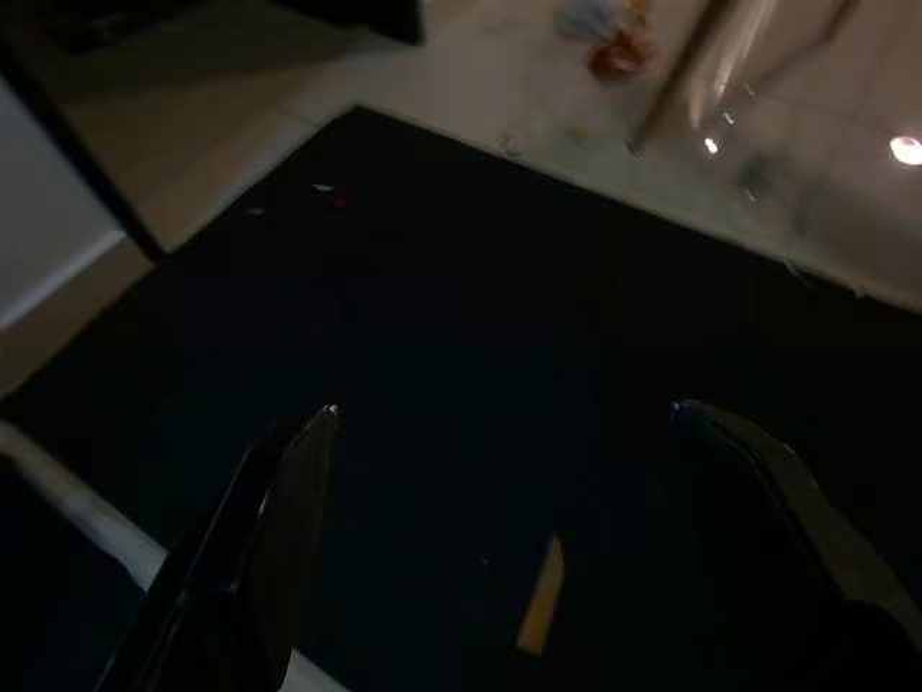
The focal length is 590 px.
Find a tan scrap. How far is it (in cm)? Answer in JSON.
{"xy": [542, 611], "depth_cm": 72.3}
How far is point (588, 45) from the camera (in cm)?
133.4
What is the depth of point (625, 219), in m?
1.04
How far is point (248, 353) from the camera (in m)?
0.94
